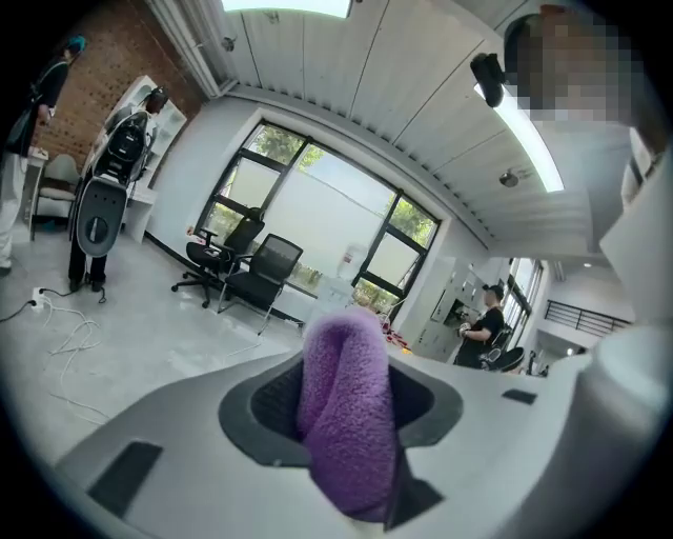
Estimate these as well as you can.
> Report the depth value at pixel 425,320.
1905 mm.
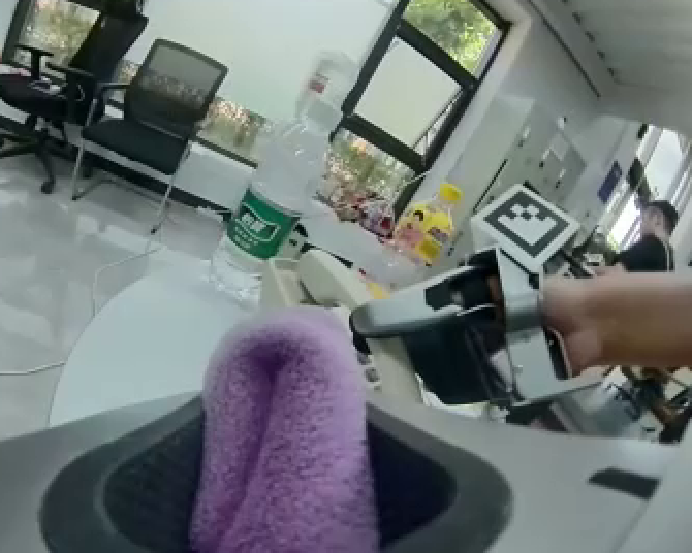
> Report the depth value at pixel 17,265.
749 mm.
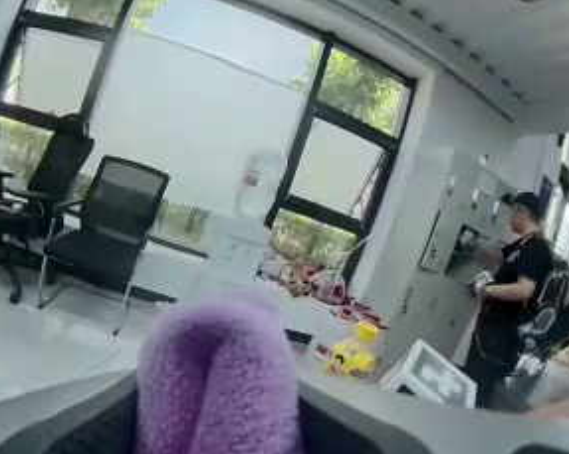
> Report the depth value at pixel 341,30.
2320 mm.
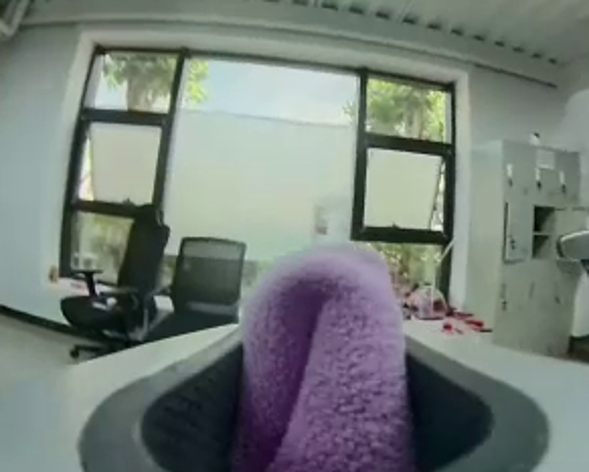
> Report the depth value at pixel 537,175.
1925 mm.
